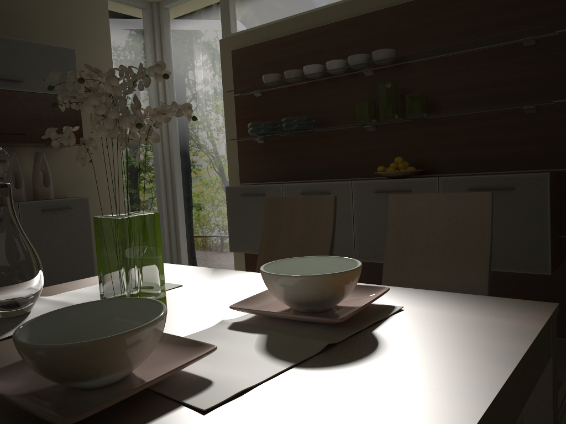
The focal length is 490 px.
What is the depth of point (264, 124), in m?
4.046
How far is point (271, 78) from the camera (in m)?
3.966
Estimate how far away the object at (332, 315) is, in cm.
113.1
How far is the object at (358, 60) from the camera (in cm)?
351.4
